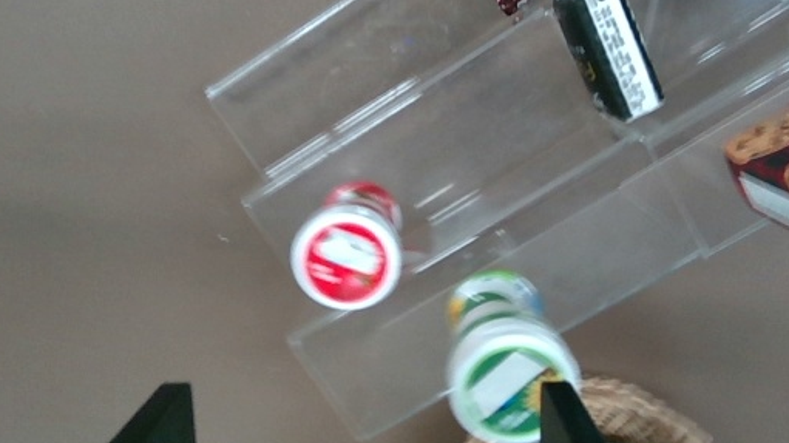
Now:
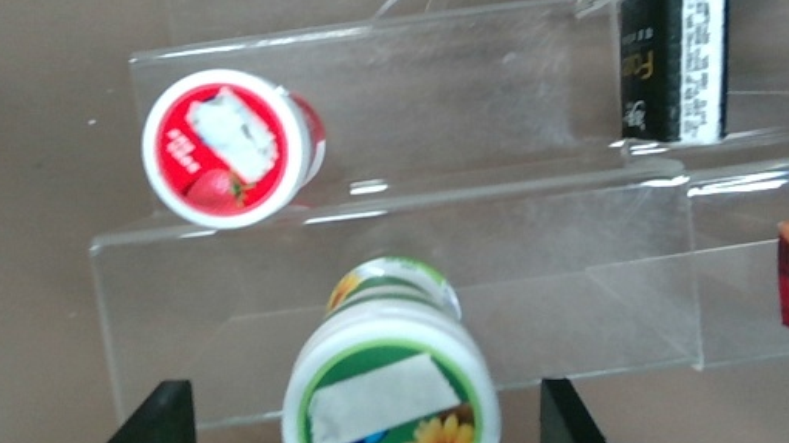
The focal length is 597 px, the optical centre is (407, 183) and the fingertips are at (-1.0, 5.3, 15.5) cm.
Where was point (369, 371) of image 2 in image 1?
[491, 371]
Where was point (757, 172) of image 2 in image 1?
[693, 115]
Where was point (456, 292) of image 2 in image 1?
[526, 277]
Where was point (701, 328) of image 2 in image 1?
[698, 229]
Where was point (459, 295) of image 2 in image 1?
[529, 277]
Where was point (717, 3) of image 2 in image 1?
[619, 15]
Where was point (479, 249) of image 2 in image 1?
[529, 244]
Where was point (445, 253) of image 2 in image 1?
[508, 256]
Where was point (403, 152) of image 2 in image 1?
[451, 186]
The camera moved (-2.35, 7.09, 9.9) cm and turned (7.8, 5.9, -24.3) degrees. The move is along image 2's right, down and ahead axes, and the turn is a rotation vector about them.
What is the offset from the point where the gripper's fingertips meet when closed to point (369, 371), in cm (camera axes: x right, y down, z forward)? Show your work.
Same point in image 1: (491, 371)
Lens distortion: small
Corrected for the turn = (491, 371) rotated by (-7.8, -5.9, 24.3) degrees = (327, 468)
Parallax in y = 468 − 371 = 97 px
Pixels from centre = 468 − 183 = 285 px
Depth = (focal length × move down − pixels from centre × move ahead) / parallax = (597 × 7.09 − 285 × 9.9) / 97 = (4232.73 − 2821.5) / 97 = 1411.23 / 97 = 14.5 cm
Right of the camera = (x − centre x) × depth / focal length = (369 − 407) × 14.5 / 597 = -0.9 cm
Down from the camera = (y − centre y) × depth / focal length = (371 − 183) × 14.5 / 597 = 4.6 cm
Offset = (right, down, depth) − fingertips = (-0.9, 4.6, 14.5) − (-1.0, 5.3, 15.5) = (0.1, -0.7, -1.0) cm
Between the fingers? yes
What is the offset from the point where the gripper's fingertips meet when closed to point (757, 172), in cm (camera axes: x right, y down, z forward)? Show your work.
Same point in image 1: (693, 115)
Lens distortion: small
Corrected for the turn = (693, 115) rotated by (-7.8, -5.9, 24.3) degrees = (610, 302)
Parallax in x = 610 − 757 = -147 px
Pixels from centre = 610 − 407 = 203 px
Depth = (focal length × move right − pixels from centre × move ahead) / parallax = (597 × (-2.35) − 203 × 9.9) / (-147) = (-1402.95 − 2009.7) / (-147) = -3412.65 / (-147) = 23.2 cm
Right of the camera ≈ 13.8 cm
Down from the camera ≈ -0.4 cm
Offset = (right, down, depth) − fingertips = (13.8, -0.4, 23.2) − (-1.0, 5.3, 15.5) = (14.8, -5.7, 7.7) cm
Between the fingers? no
